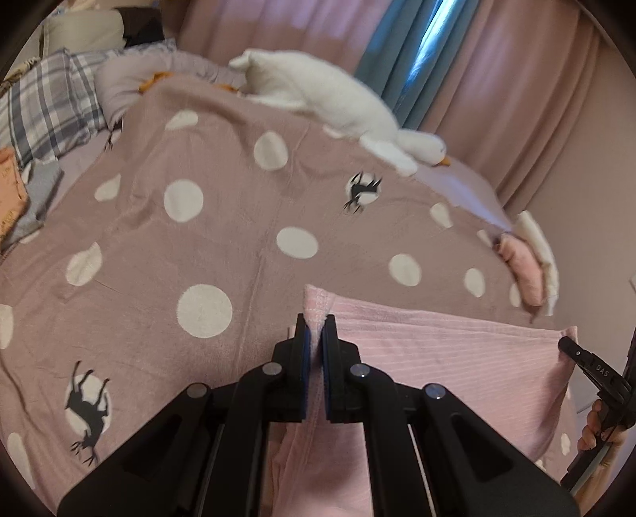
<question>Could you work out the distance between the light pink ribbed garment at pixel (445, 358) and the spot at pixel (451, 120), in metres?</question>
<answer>around 1.247 metres</answer>
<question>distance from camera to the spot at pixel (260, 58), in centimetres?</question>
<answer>around 39.0 centimetres</answer>
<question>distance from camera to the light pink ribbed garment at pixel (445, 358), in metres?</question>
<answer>around 0.156 metres</answer>
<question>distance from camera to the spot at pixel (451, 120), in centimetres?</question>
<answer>around 94.9 centimetres</answer>
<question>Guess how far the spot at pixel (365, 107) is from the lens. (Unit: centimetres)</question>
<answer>around 52.5 centimetres</answer>
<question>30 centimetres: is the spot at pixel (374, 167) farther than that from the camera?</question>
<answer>yes</answer>
